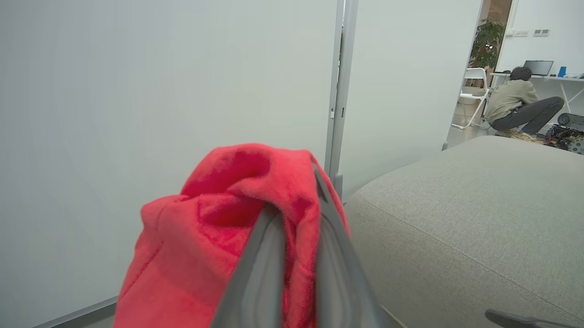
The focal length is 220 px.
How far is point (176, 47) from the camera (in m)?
0.447
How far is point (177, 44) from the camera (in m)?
0.447
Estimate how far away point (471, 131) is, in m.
2.666
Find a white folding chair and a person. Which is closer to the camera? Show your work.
White folding chair: at (475, 74), depth: about 250.0 cm
Person: at (516, 98), depth: about 225.8 cm
Compare the depths: 225.8 < 250.0
Closer to the camera: person
